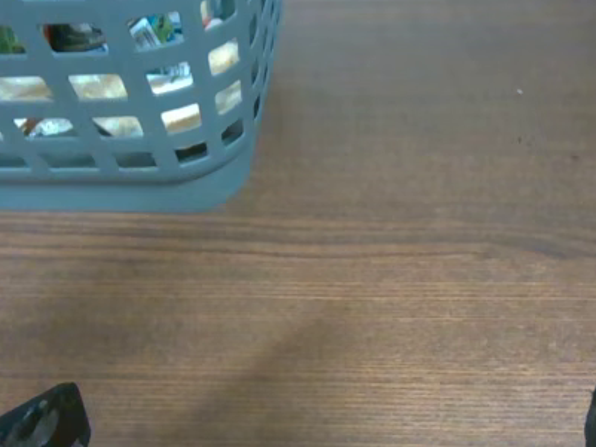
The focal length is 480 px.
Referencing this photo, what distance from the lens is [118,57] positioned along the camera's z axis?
20.9cm

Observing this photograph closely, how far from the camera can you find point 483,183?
11.72 inches

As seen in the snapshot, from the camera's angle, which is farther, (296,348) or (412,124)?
(412,124)

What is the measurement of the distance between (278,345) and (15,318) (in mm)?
139

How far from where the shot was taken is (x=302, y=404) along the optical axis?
216mm

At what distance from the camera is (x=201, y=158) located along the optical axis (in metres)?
0.268

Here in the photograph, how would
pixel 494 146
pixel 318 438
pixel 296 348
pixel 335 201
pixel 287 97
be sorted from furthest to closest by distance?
pixel 287 97 → pixel 494 146 → pixel 335 201 → pixel 296 348 → pixel 318 438

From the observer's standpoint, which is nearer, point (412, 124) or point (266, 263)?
point (266, 263)

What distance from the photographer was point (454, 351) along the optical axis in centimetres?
22.6

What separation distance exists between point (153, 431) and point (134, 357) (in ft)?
0.129

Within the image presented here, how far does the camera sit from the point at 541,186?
0.293m

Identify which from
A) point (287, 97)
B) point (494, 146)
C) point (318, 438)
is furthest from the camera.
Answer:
point (287, 97)

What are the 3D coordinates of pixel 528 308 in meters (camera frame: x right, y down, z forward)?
(0.119, 0.044, 0.237)

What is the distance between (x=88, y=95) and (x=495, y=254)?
0.736 feet

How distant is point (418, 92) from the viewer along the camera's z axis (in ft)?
1.204

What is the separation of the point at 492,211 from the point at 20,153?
10.41 inches

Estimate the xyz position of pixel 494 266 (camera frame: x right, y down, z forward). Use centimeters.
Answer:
(10.8, 2.4, 25.6)

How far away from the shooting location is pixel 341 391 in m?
0.219

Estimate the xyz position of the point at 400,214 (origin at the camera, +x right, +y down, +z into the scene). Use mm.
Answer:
(62, -5, 286)

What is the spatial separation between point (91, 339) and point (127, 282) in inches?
1.37

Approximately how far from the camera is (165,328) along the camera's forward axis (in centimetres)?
24.9

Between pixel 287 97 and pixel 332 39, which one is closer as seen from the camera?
pixel 287 97

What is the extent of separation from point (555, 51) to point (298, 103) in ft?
0.749
